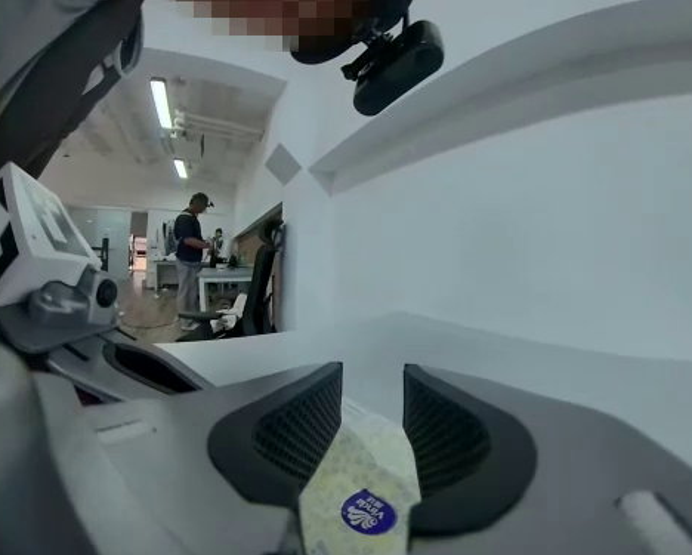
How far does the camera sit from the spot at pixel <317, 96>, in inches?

I'd estimate 51.4 in.

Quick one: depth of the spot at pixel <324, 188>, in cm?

Roughly 146.3 cm from the viewpoint.

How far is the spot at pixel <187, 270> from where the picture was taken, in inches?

113.1 in, roughly.

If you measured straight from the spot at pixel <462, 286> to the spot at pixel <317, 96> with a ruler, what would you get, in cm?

Close to 157.4 cm.

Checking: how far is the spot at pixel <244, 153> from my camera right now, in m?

The camera is 5.048 m from the spot at pixel <244, 153>.

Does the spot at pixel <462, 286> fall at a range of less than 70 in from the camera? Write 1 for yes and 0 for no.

1

